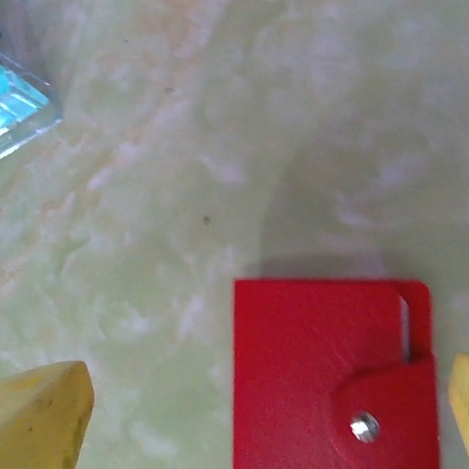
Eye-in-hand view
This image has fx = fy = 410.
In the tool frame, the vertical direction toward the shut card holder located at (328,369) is down.
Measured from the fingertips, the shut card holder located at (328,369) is 7.9 cm away.
